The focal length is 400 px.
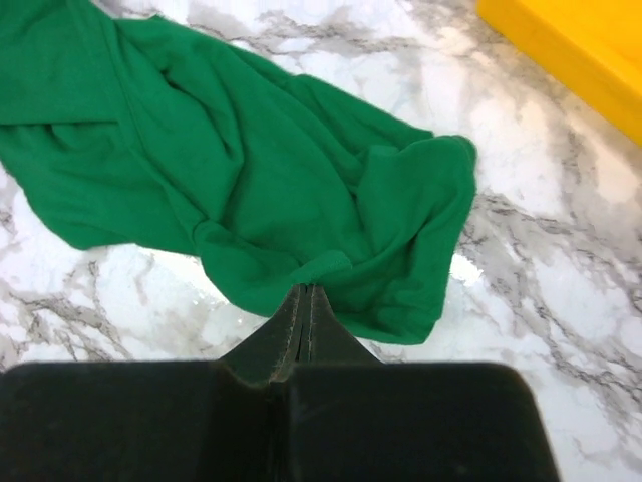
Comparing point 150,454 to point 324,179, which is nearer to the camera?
point 150,454

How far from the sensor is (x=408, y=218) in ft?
0.932

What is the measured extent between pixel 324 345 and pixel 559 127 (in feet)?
1.002

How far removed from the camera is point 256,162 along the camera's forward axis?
0.994 ft

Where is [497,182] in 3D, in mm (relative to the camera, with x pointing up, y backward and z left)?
(48, -308, -136)

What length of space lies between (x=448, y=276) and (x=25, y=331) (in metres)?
0.362

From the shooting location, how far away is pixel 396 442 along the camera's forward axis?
3.0cm

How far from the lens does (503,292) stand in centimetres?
30.9

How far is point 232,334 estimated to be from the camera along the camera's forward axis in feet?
1.064

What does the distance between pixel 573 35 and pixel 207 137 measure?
0.255m

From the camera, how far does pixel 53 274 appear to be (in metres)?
0.334

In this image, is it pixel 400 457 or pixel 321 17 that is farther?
pixel 321 17

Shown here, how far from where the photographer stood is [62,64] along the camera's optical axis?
304 mm

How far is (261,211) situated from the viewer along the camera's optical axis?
0.304 m

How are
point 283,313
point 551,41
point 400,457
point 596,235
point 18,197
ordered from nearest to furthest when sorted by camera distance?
point 400,457
point 283,313
point 551,41
point 596,235
point 18,197

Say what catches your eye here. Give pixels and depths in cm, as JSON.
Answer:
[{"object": "yellow bin", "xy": [572, 50], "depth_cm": 25.0}]

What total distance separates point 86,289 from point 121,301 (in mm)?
33

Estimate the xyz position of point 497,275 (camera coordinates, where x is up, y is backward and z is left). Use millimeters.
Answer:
(-26, -309, -137)
